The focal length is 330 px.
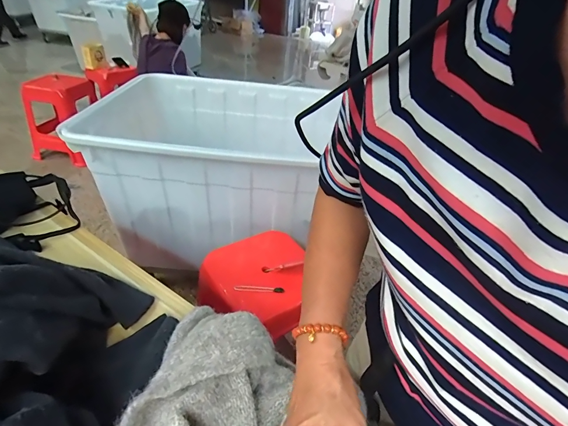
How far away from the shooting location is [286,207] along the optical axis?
1.094m

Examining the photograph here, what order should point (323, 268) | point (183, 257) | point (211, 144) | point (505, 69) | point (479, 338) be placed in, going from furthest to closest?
1. point (211, 144)
2. point (183, 257)
3. point (323, 268)
4. point (479, 338)
5. point (505, 69)

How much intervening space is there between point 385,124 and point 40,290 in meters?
0.456

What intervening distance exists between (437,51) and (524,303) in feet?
0.502

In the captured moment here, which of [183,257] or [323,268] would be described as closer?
[323,268]

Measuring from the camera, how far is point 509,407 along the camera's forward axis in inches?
8.56

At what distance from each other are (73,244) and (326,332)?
599 millimetres

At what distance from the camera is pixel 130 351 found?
19.52 inches

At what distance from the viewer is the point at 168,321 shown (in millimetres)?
506

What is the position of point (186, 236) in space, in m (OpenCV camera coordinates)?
(-0.362, 0.088, 1.219)

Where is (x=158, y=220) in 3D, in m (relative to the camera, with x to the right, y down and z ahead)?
(-0.447, 0.026, 1.168)

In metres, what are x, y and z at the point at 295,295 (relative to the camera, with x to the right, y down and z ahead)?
(0.031, 0.223, 0.889)

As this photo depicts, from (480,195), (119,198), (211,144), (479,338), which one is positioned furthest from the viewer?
(211,144)

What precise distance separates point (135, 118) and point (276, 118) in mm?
622

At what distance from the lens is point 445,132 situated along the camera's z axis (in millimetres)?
202

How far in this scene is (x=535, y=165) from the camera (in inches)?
6.22

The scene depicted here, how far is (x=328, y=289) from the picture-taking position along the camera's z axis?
348 mm

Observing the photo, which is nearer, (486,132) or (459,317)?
(486,132)

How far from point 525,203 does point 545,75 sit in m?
0.060

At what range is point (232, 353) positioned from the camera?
1.418ft

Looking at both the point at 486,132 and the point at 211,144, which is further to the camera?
the point at 211,144

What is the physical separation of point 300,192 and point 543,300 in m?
0.902

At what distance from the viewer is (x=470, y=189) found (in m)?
0.192
